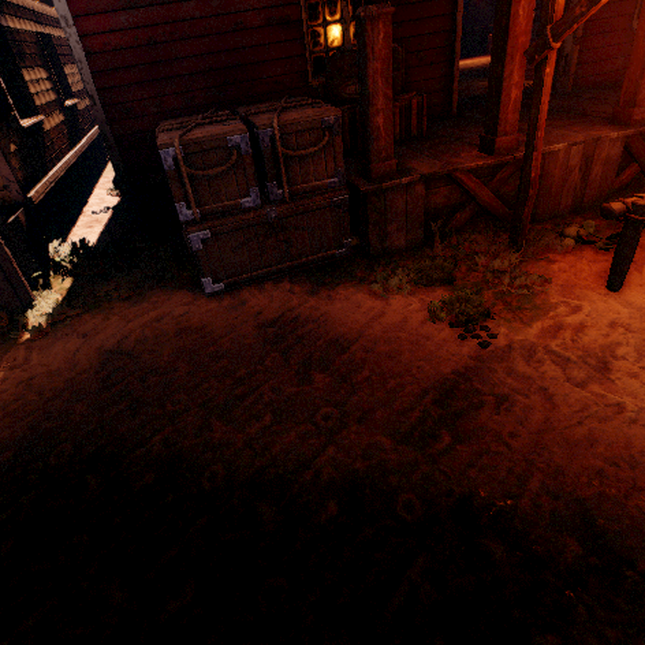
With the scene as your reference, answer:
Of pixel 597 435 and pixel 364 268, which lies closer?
pixel 597 435

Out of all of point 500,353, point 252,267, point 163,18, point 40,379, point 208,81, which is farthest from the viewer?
point 208,81

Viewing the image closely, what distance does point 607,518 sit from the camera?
2.60 meters

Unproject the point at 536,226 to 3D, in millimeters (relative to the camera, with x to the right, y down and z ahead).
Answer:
(2882, -1282, 6150)

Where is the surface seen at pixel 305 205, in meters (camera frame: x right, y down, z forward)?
(-0.22, -1.41, 5.43)

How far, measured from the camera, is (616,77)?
347 inches

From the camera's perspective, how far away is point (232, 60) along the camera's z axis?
6.77 m

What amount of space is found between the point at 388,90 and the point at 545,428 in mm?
3842

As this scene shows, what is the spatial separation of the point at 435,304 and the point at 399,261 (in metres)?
1.27

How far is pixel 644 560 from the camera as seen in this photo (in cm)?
238

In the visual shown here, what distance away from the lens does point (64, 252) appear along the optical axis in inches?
276

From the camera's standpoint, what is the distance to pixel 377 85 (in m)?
4.91

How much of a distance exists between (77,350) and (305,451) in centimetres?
312

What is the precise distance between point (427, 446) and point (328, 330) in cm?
178

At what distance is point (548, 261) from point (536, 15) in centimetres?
1475

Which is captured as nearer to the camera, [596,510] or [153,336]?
[596,510]

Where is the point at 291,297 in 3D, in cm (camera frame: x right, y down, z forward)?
(-38, -28, 521)

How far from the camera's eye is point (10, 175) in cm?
647

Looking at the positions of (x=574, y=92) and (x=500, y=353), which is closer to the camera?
(x=500, y=353)

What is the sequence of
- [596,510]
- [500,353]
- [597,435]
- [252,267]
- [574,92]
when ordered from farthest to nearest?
[574,92] → [252,267] → [500,353] → [597,435] → [596,510]

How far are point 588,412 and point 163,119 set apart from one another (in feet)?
22.5

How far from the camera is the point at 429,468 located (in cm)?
302

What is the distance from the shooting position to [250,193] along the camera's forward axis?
5.19m
